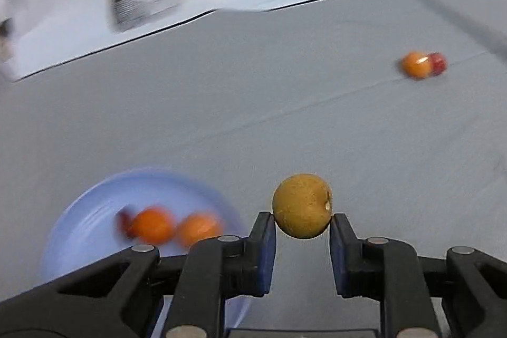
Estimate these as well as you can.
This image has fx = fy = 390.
* **the small yellow-brown fruit at (302, 205) span across:** 2.3cm
* **the small yellow-brown fruit at (302, 205) distance from lens:** 14.3cm
* **the orange fruit at (414, 64) observed depth:** 50.6cm
* **the blue plate z distance from camera:** 33.3cm
